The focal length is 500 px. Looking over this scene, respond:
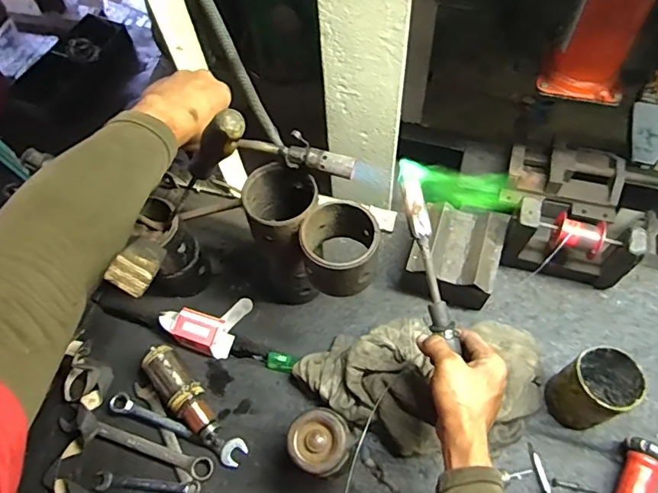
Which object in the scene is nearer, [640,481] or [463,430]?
[463,430]

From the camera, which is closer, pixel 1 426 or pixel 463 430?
pixel 1 426

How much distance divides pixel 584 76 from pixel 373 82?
0.33 m

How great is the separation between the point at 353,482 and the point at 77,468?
376 mm

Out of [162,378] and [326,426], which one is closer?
[326,426]

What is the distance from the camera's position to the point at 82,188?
1.155 ft

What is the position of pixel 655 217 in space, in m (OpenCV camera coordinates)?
(0.814, -0.071, 1.250)

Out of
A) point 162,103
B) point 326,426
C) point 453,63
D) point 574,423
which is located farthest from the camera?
point 453,63

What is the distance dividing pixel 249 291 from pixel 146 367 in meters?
0.18

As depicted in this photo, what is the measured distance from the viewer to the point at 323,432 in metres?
0.58

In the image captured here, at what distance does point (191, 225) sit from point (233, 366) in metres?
0.24

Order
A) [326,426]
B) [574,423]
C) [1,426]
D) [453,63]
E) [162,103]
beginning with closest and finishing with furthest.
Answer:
[1,426], [162,103], [326,426], [574,423], [453,63]

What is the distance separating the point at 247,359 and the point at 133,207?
0.41 meters

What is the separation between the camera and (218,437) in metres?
0.69

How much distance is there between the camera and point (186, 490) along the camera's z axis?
2.137 ft

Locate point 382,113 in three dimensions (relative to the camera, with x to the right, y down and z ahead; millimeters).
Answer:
(88, -220, 829)

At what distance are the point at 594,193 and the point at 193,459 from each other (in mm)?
872

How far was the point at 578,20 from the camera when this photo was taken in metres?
0.72

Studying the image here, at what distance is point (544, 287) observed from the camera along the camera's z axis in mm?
760

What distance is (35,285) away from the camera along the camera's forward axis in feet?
0.94

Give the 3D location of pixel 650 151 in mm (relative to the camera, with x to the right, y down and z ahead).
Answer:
(916, -271, 1427)

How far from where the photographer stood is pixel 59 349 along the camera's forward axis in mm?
292

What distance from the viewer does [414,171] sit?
0.56m
